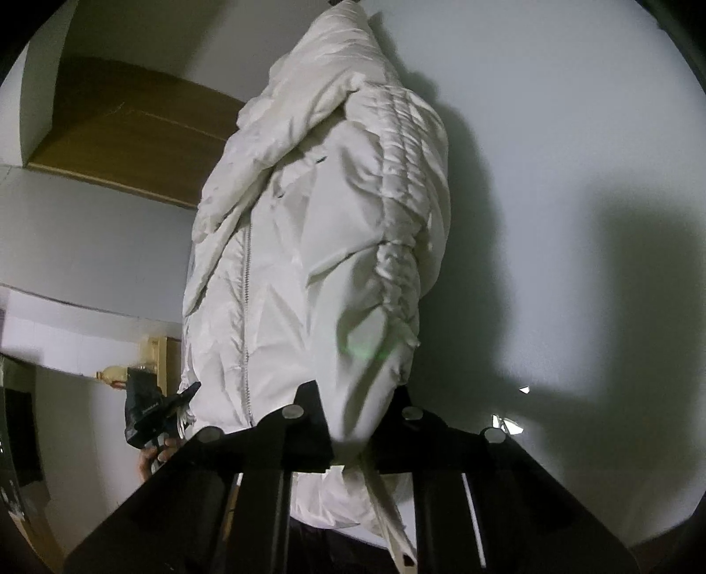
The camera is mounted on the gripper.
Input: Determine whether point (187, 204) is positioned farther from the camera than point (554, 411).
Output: Yes.
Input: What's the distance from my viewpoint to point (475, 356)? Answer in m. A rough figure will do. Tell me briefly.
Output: Somewhere near 0.12 m.
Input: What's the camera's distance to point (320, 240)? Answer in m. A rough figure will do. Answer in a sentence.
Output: It's roughly 0.11 m from the lens.
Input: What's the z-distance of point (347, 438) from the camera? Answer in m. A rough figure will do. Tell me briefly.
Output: About 0.08 m from the camera.
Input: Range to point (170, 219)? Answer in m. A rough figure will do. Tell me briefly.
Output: Looks like 0.86 m.
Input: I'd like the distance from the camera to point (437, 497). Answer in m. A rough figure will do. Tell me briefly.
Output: 0.05 m or so.
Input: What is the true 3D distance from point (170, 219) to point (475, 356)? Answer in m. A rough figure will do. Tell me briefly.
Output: Somewhere around 1.12 m.
